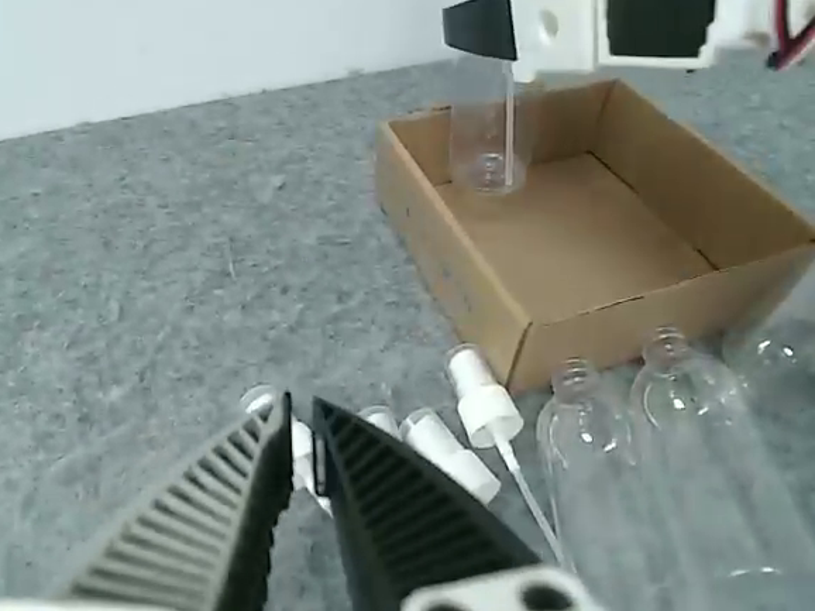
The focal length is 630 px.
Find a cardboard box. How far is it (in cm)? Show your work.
Pixel: (454, 268)
Endpoints: (418, 267), (743, 172)
Span in pixels = √((743 - 418)² + (267 - 172)²) = 339 px
Real span ≈ 18.3 cm
Distance = focal length × real span / span in pixels = 630 × 18.3 / 339 = 34.0 cm
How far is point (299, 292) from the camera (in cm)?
36.1
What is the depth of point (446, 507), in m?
0.095
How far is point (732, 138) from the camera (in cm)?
45.7
